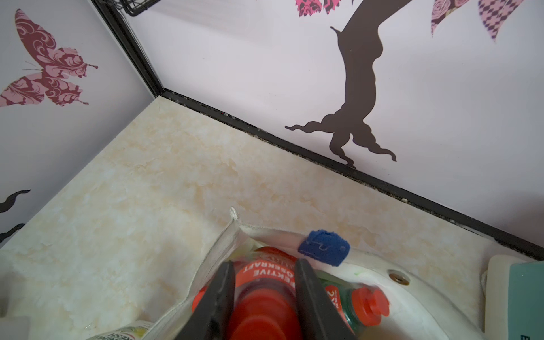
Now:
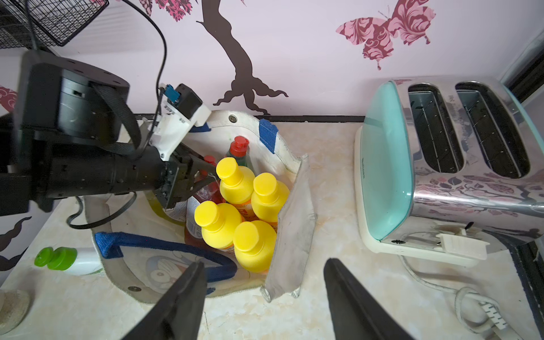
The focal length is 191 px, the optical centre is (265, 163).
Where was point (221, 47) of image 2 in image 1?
[345, 72]
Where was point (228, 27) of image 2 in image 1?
[375, 53]
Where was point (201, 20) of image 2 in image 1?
[338, 28]
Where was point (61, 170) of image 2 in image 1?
moved
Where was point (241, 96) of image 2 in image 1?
[329, 134]
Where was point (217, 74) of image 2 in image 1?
[313, 100]
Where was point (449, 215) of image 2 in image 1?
out of view
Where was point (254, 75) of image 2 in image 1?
[365, 120]
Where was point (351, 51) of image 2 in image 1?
out of view
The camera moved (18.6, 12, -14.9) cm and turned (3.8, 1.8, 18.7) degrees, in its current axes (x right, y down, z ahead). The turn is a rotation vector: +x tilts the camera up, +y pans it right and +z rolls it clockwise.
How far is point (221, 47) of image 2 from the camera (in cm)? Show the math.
In image 1: (345, 72)
Lens distortion: small, but non-square pixels can throw off triangulation
Depth ≈ 48.7 cm
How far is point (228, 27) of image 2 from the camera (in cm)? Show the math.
In image 1: (375, 53)
Lens distortion: small, but non-square pixels can throw off triangulation
Depth ≈ 44.5 cm
